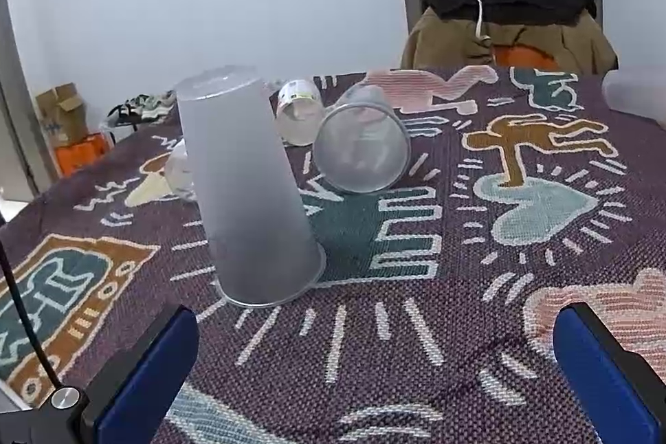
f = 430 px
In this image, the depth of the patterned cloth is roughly 20.7 centimetres.
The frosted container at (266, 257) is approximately 6.5 centimetres in width.
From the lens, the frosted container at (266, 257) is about 26.5 centimetres away.
